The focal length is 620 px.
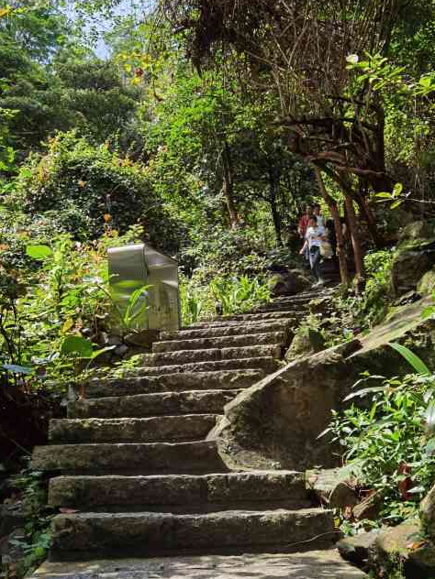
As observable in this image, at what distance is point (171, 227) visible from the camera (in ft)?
46.5

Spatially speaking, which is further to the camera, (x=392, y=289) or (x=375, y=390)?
(x=392, y=289)

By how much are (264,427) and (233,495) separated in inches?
27.8

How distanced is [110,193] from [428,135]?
8651 mm

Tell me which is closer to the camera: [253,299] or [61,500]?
[61,500]

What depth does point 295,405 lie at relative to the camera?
3953 millimetres

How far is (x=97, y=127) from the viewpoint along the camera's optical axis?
22.0 meters

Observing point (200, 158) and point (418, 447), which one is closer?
point (418, 447)

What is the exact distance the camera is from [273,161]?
1352cm

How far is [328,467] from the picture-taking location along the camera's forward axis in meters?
3.91

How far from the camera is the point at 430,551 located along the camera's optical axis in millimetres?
2088

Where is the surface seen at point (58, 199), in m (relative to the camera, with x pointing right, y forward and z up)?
(-3.30, 12.94, 1.87)

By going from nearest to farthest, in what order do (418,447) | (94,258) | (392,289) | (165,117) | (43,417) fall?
(418,447) → (43,417) → (392,289) → (94,258) → (165,117)

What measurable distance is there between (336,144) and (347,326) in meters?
1.92

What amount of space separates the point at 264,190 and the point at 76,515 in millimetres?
11703

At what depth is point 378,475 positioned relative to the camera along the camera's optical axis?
2.95 metres

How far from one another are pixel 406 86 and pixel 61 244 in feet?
11.1

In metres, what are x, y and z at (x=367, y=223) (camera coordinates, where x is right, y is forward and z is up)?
(1.77, 7.27, 0.77)

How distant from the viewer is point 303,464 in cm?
391

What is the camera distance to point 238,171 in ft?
45.0

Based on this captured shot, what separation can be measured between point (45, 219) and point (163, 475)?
7.95 m

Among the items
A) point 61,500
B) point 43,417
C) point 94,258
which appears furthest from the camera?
point 94,258

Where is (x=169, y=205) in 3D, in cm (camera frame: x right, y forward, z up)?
(-108, 1400, 189)
